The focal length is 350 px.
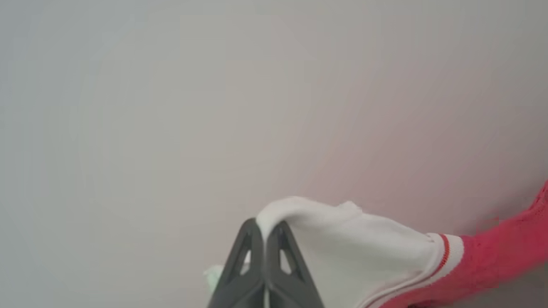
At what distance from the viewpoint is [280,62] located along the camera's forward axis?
252mm

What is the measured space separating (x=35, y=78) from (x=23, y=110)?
0.026 meters

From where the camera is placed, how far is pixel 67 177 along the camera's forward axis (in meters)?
0.263

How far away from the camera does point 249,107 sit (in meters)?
0.255

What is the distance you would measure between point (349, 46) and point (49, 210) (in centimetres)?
25.2

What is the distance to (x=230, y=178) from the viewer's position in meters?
0.274

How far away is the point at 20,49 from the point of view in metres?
0.252

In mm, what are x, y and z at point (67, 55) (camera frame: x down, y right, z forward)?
(-72, -152, 258)

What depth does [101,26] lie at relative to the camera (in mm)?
259

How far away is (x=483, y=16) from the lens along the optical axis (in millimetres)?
251

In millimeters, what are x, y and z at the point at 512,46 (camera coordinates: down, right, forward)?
(-84, 187, 278)

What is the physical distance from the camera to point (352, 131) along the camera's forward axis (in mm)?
275

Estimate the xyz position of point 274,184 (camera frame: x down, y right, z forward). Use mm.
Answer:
(25, 0, 283)

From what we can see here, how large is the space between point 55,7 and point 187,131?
13.0cm

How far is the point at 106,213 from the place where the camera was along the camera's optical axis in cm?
26.8

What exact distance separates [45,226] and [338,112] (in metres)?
0.240

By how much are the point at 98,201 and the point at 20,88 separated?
100 mm
